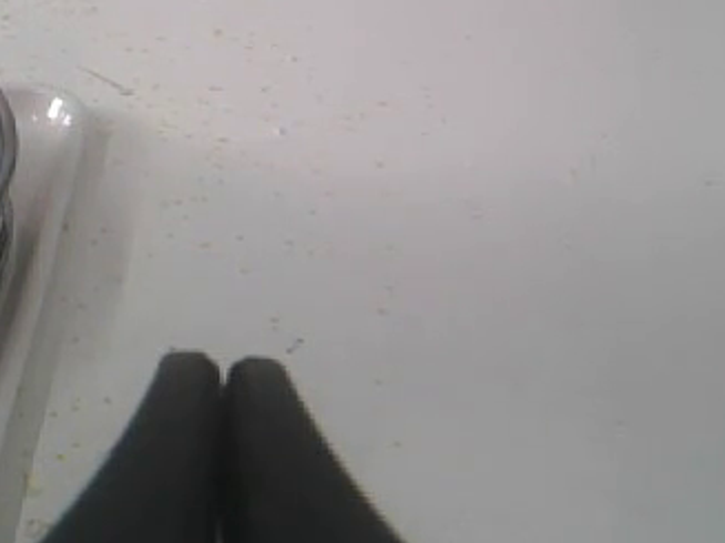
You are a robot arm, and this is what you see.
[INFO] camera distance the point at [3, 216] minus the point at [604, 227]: -6 cm
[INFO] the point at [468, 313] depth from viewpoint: 39 cm
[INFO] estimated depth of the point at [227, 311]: 39 cm
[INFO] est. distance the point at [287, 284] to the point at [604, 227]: 12 cm
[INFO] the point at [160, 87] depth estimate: 49 cm
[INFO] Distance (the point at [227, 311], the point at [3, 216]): 9 cm
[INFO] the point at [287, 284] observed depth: 40 cm
